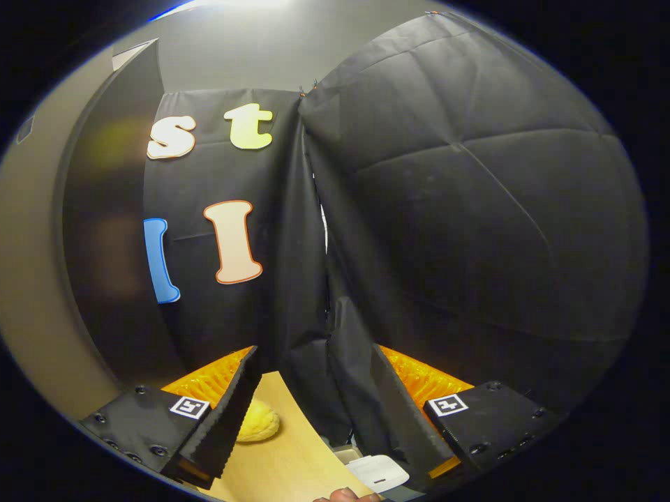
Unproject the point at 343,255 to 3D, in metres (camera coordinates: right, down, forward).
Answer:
(0.029, 0.018, 0.791)

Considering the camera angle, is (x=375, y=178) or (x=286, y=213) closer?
(x=375, y=178)

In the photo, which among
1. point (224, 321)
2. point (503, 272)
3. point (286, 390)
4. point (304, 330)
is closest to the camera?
point (503, 272)

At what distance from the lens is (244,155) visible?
2.424ft

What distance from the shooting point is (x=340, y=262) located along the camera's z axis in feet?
2.699

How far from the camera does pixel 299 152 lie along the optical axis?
856 millimetres

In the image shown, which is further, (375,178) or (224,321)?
(224,321)

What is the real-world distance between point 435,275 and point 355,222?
0.330 metres

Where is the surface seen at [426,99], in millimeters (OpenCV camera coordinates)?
(214, -380, 359)

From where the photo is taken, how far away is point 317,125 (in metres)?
0.756

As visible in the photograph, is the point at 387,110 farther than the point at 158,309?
Yes

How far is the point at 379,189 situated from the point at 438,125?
0.818 feet

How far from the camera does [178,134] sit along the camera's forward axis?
0.584m

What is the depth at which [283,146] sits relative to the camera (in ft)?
2.720

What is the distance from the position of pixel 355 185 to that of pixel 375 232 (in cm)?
17.1

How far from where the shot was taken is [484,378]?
33.8 cm

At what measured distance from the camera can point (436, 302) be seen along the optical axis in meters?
0.470

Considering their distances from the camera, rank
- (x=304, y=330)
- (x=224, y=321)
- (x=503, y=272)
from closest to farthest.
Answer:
1. (x=503, y=272)
2. (x=224, y=321)
3. (x=304, y=330)

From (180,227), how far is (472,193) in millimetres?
802

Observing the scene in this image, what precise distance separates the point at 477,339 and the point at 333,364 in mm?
615

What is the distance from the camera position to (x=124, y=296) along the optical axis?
299 mm

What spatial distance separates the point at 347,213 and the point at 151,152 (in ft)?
2.501

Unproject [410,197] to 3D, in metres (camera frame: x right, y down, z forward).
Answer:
(0.170, -0.136, 0.473)
